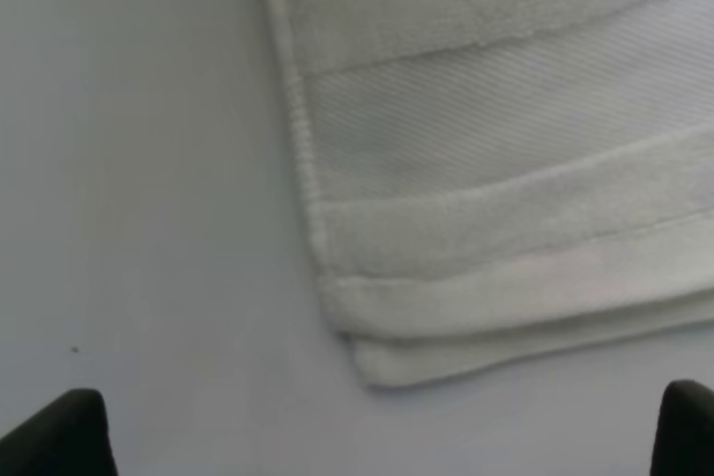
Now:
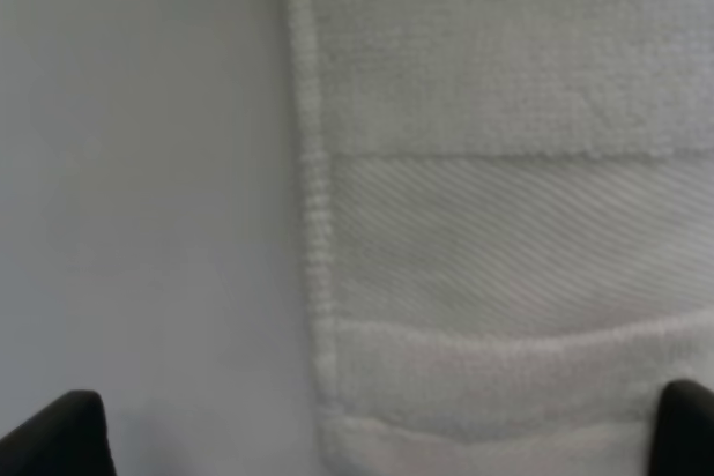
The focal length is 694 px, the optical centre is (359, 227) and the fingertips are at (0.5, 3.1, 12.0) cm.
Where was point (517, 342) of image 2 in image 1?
[451, 193]
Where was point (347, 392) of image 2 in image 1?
[336, 259]
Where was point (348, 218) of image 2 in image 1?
[321, 122]
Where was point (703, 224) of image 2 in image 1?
[567, 88]
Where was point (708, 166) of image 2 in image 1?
[561, 43]
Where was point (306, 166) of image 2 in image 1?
[287, 89]
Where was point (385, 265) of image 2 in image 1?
[352, 153]
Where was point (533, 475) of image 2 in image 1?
[480, 304]
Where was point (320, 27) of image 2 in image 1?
out of view
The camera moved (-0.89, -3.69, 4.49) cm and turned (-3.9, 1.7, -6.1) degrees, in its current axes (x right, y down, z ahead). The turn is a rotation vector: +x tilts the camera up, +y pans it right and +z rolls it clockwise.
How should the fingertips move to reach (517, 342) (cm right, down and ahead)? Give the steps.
In image 1: (451, 193)
Lens distortion: small
Without the rotation = (451, 193) rotated by (3.9, -1.7, 6.1) degrees = (436, 155)
Disparity in y = 155 - 342 = -187 px
Pixels from centre = 155 - 227 = -72 px
Depth = (focal length * move down - pixels from centre * move ahead) / disparity = (694 * (-3.69) - (-72) * 4.49) / (-187) = (-2560.86 - (-323.28)) / (-187) = -2237.58 / (-187) = 12.0 cm
Right of the camera = (x - centre x) * depth / focal length = (517 - 359) * 12.0 / 694 = 2.7 cm
Down from the camera = (y - centre y) * depth / focal length = (342 - 227) * 12.0 / 694 = 2.0 cm
Offset = (right, down, depth) - fingertips = (2.7, 2.0, 12.0) - (0.5, 3.1, 12.0) = (2.2, -1.1, 0.0) cm
Would the fingertips close on that exact spot? maybe
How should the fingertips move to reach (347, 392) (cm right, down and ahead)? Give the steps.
In image 1: (336, 259)
Lens distortion: small
Without the rotation = (336, 259) rotated by (3.9, -1.7, 6.1) degrees = (315, 208)
Disparity in y = 208 - 392 = -184 px
Pixels from centre = 208 - 227 = -19 px
Depth = (focal length * move down - pixels from centre * move ahead) / disparity = (694 * (-3.69) - (-19) * 4.49) / (-184) = (-2560.86 - (-85.31)) / (-184) = -2475.55 / (-184) = 13.5 cm
Right of the camera = (x - centre x) * depth / focal length = (347 - 359) * 13.5 / 694 = -0.2 cm
Down from the camera = (y - centre y) * depth / focal length = (392 - 227) * 13.5 / 694 = 3.2 cm
Offset = (right, down, depth) - fingertips = (-0.2, 3.2, 13.5) - (0.5, 3.1, 12.0) = (-0.7, 0.1, 1.5) cm
Would the fingertips close on that exact spot? maybe
